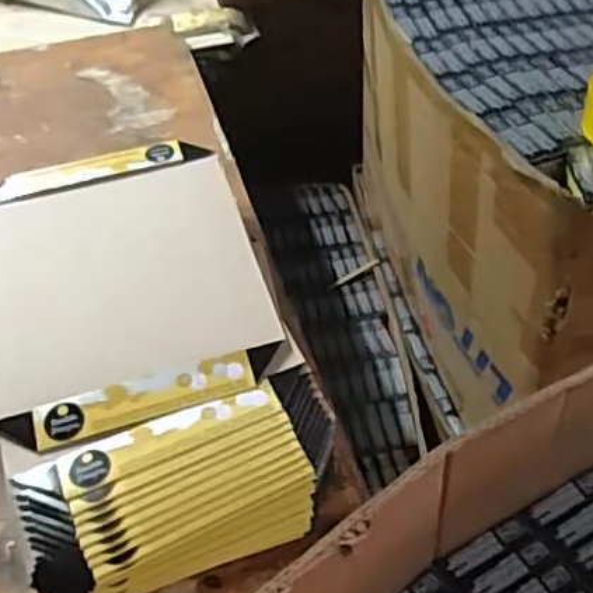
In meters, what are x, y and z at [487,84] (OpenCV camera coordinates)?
(0.184, -0.204, 0.738)

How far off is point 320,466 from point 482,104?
1.179 ft

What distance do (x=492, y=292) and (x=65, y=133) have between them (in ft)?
1.897

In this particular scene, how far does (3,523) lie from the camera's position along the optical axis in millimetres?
649

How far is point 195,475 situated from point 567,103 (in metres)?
0.463

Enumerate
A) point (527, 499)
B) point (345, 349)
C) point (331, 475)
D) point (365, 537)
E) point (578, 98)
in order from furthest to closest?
point (345, 349)
point (578, 98)
point (331, 475)
point (527, 499)
point (365, 537)

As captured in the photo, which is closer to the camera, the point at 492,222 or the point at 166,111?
the point at 492,222

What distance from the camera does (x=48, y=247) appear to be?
2.569ft

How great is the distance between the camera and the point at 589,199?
611 mm

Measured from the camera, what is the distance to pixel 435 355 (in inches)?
42.86

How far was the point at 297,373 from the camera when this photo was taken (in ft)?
2.174

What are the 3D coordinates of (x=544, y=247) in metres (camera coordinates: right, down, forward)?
(0.214, -0.043, 0.665)

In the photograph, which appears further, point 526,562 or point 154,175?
point 154,175

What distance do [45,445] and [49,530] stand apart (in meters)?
0.064

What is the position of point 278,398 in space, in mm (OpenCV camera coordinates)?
(-14, 82, 647)

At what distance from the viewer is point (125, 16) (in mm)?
1262

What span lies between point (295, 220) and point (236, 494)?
0.814 meters

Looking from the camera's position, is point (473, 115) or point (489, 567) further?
point (473, 115)

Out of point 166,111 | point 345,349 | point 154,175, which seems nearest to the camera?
point 154,175

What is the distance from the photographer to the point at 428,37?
81.0 centimetres

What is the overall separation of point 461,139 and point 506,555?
369mm

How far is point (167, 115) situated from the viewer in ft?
3.335

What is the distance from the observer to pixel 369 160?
1.304 meters
